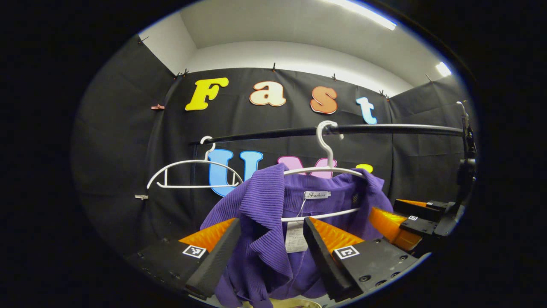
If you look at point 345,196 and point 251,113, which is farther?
point 251,113

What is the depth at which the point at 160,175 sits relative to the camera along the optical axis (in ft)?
2.309

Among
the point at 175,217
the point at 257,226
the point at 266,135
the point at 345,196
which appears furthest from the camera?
the point at 175,217

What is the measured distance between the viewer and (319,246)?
82mm

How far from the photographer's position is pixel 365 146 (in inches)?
28.43

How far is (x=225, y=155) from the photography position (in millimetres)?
737

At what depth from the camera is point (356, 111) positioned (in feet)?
2.611

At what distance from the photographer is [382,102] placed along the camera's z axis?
755 millimetres

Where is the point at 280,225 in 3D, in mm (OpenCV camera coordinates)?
(9, 100, 154)

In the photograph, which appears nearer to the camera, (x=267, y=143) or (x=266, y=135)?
(x=266, y=135)

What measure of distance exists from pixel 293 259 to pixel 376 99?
49.24 inches

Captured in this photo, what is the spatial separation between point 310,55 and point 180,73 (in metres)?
1.535

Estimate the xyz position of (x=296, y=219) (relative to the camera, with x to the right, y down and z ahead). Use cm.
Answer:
(4.0, 12.6, 21.3)

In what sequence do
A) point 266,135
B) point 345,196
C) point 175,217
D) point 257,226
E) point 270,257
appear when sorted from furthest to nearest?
point 175,217 → point 266,135 → point 345,196 → point 257,226 → point 270,257

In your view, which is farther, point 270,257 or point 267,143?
point 267,143

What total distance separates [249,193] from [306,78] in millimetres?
1028

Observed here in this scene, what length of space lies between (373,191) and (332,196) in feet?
0.271

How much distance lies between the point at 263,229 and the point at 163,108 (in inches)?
46.49

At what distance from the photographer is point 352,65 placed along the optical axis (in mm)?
1154

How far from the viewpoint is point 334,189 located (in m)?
0.236

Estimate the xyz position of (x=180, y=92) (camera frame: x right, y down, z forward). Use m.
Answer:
(-0.747, -0.583, 0.796)

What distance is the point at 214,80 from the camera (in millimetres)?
812

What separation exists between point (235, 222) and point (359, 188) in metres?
0.236
